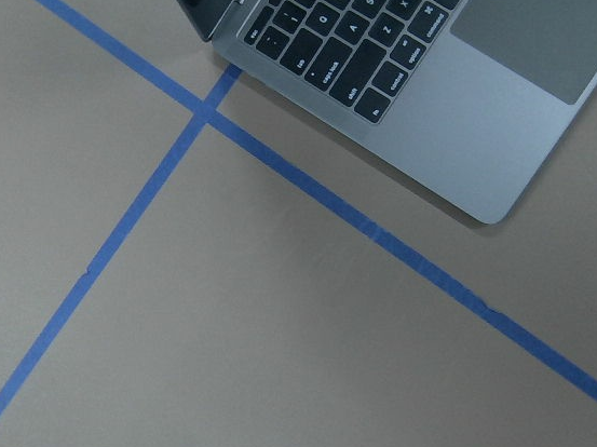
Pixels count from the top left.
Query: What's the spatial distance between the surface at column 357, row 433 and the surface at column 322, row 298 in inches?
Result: about 3.4 in
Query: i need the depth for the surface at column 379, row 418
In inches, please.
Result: about 12.1 in
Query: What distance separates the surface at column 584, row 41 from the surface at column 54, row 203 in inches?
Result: about 13.8 in
